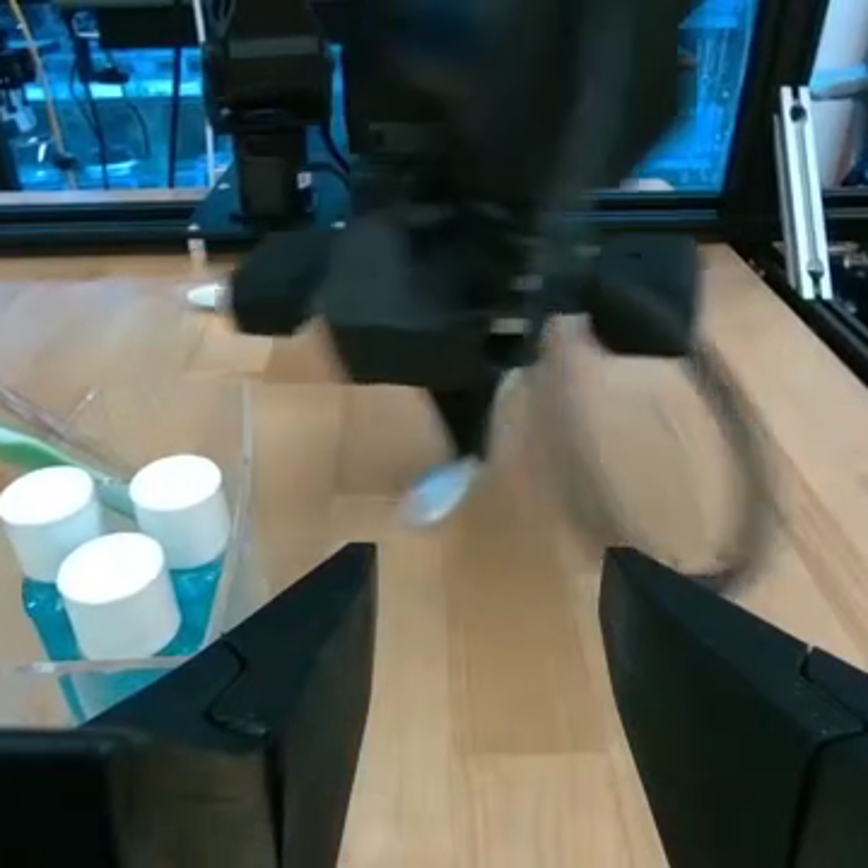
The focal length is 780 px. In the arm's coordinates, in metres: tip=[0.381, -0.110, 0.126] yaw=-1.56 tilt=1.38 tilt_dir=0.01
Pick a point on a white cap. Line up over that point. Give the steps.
White cap: at (114, 582)
Going straight down, the gripper lands: below the image
Gap right in the image ≈ -0.075 m
Gap up in the image ≈ 0.043 m
Image right, in the arm's axes = (cos(yaw), sin(yaw)) = (cos(-1.56), sin(-1.56)) = (0.011, -1.000)
Image up, in the arm's axes = (-sin(yaw), cos(yaw)) = (1.000, 0.011)
Move = gap right × image right + gap up × image up = -0.075 × (0.011, -1.000) + 0.043 × (1.000, 0.011) = (0.042, 0.075) m
Target = tip + move = (0.381, -0.110) + (0.042, 0.075) = (0.423, -0.035) m
Length of the move = √(0.042² + 0.075²) = 0.086 m
Lined up already (within 0.02 m)? 0.086 ≥ 0.02, so no
